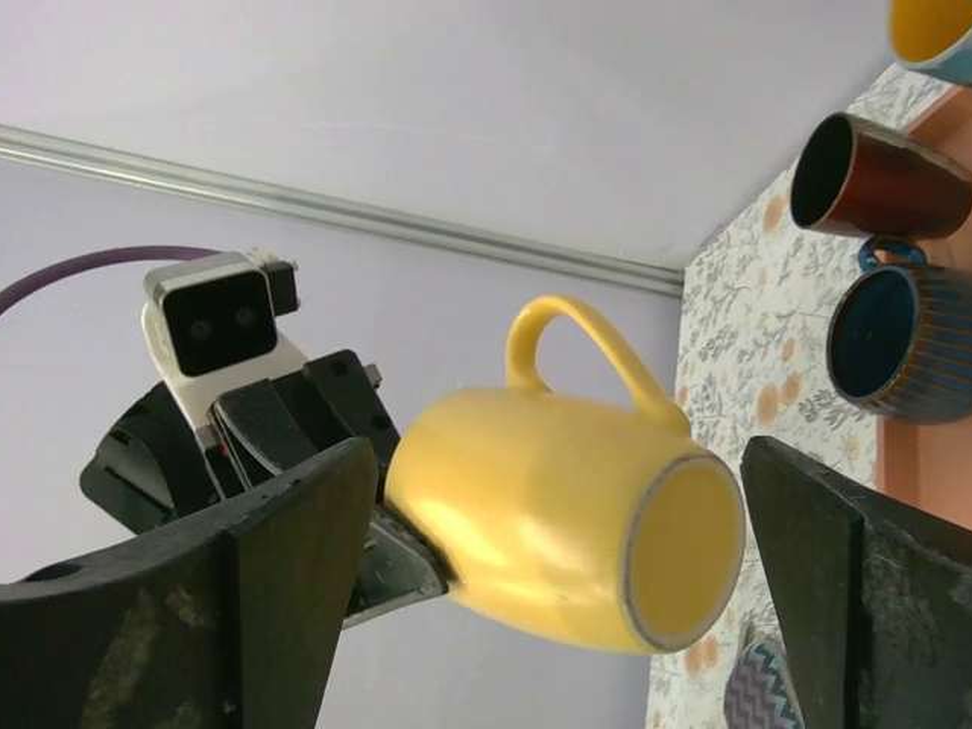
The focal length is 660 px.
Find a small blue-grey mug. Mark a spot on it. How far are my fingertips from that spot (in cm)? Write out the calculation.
Where the fingertips would meet: at (558, 453), depth ≈ 14.9 cm
Small blue-grey mug: at (924, 327), depth ≈ 31.7 cm
Forward = object depth - fingertip depth = 31.7 - 14.9 = 16.8 cm
Right of the fingertips ≈ 17.7 cm
Down from the fingertips ≈ -4.0 cm
Total distance = √(forward² + right² + down²) = √(16.8² + 17.7² + (-4.0)²) = 24.7 cm
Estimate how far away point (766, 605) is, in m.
0.55
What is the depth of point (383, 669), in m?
0.75
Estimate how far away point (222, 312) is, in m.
0.27
